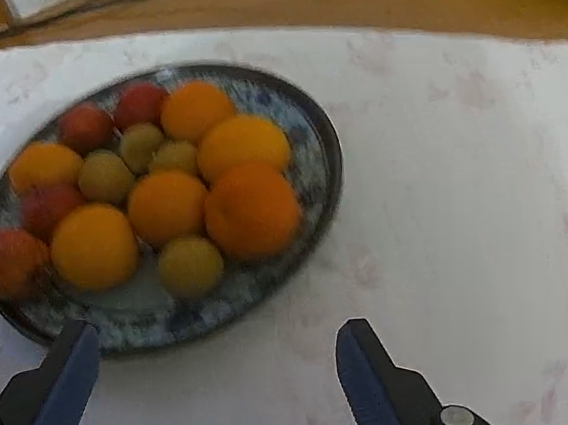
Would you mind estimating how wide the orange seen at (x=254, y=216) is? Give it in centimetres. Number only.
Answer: 3.6
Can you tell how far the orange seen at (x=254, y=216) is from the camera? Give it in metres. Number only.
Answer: 0.160
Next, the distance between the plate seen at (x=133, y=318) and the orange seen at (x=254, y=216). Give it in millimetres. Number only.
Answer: 63
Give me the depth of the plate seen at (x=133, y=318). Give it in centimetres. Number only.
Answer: 17.5
